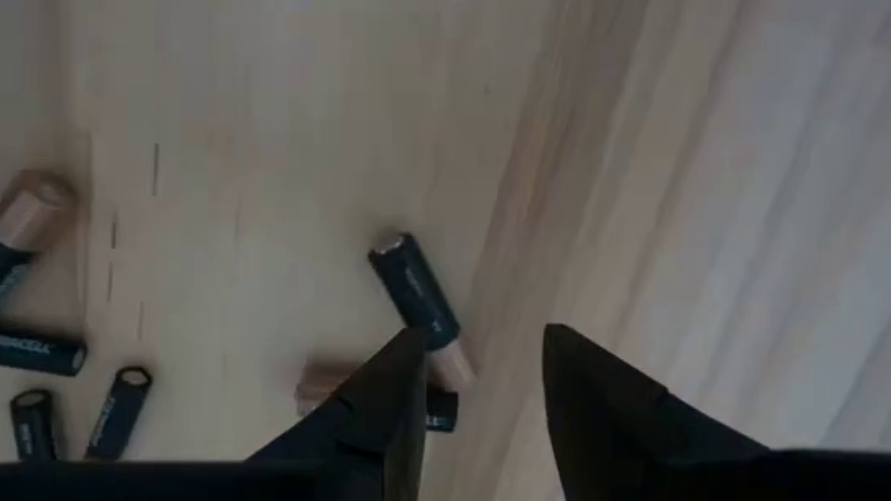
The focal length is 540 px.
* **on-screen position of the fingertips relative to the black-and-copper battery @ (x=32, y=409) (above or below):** above
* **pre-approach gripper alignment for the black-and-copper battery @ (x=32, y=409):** left 12cm / down 4cm
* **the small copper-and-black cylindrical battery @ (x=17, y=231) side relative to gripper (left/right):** left
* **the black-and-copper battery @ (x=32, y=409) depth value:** 15cm
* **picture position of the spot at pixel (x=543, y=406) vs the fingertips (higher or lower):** lower
